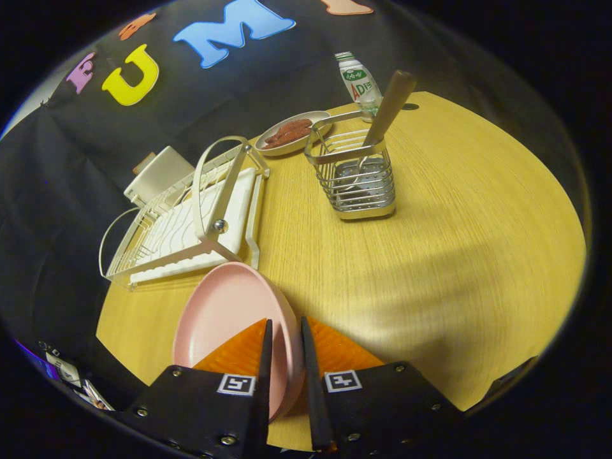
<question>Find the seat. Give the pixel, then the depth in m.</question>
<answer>I can't spot any seat.</answer>
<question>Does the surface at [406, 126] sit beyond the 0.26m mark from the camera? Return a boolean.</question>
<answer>true</answer>
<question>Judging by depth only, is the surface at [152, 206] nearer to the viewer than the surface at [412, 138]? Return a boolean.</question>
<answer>false</answer>
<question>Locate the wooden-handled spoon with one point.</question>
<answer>[391, 105]</answer>
